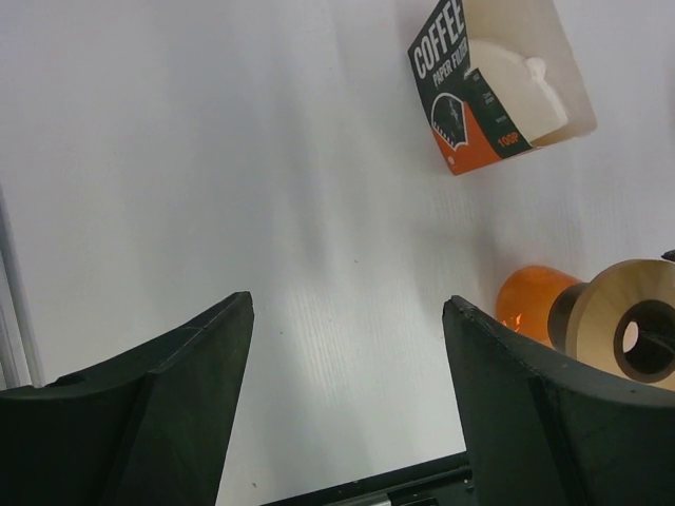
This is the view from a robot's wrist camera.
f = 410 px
* **pixel column 550, row 279 to the dripper near column 601, row 317 dist (millimetres):** 102
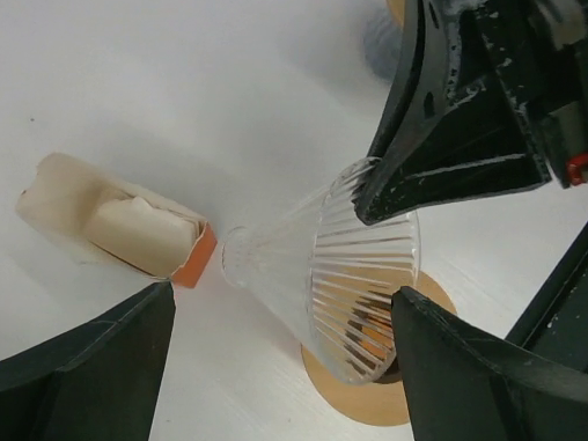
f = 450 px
* **pixel column 360, row 30 to the cone near column 329, row 274 dist (millimetres):** 401
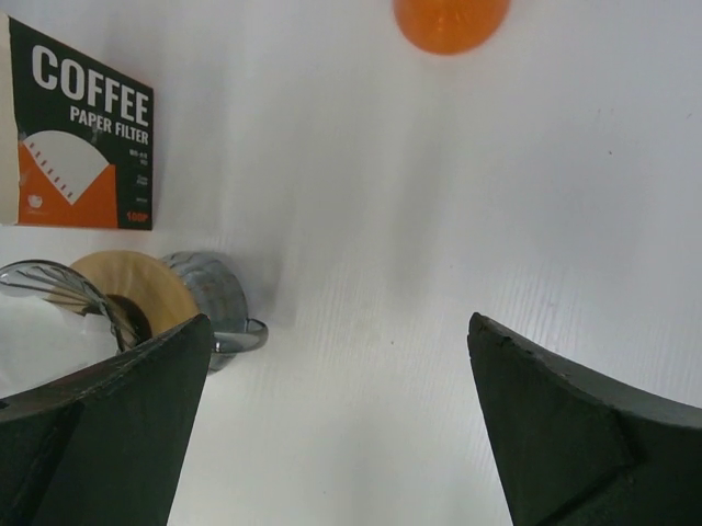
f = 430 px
* **the dripper near column 137, row 287 to the orange cup near column 450, row 22 dist (millimetres):** 301
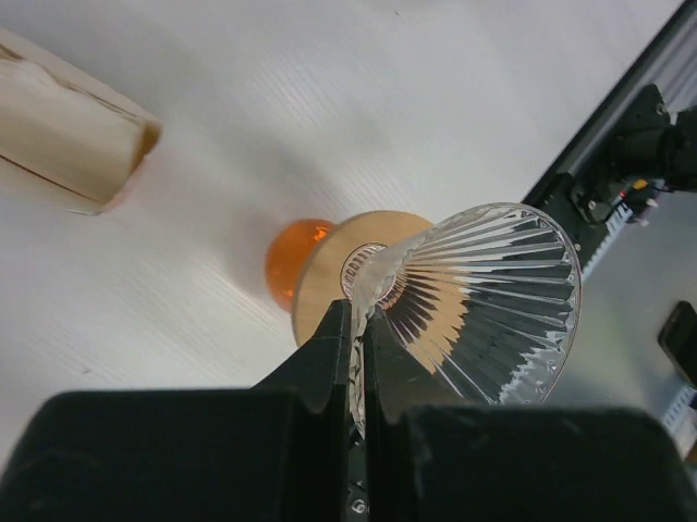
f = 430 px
* **pixel column 621, row 327 to the dripper near column 321, row 256 dist (millimetres):** 552
